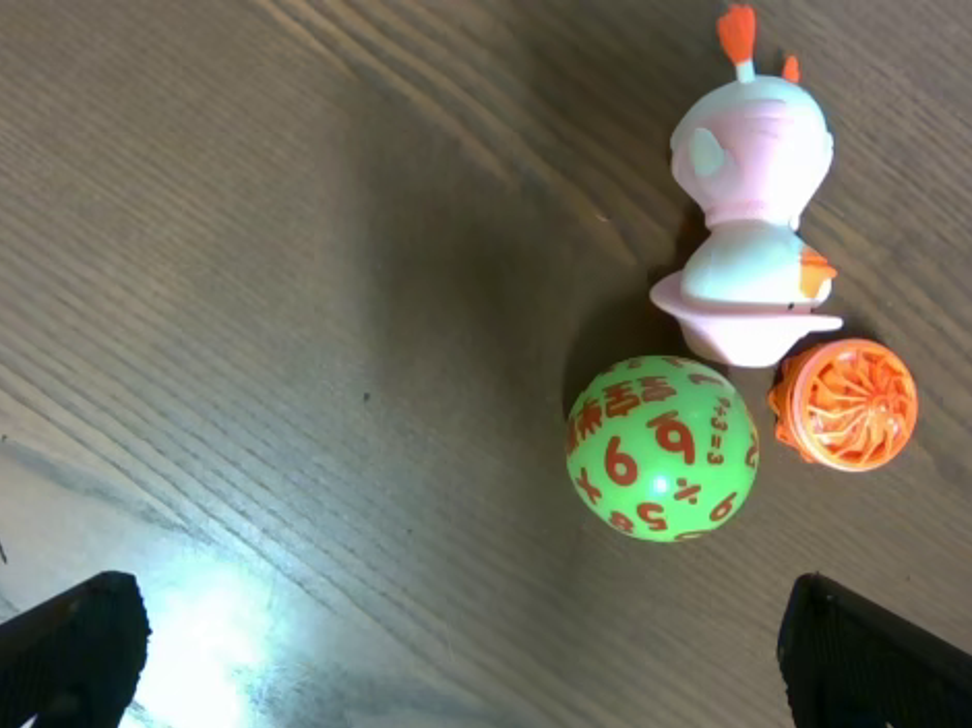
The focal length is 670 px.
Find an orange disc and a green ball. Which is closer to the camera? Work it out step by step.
Orange disc: at (844, 402), depth ≈ 26.0 cm
Green ball: at (660, 425), depth ≈ 21.2 cm
Depths: 21.2 < 26.0
Closer: green ball
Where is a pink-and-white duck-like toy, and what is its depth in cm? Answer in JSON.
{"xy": [751, 141], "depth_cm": 23.5}
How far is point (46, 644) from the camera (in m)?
0.077
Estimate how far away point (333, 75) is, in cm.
26.4
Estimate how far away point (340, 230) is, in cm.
26.3
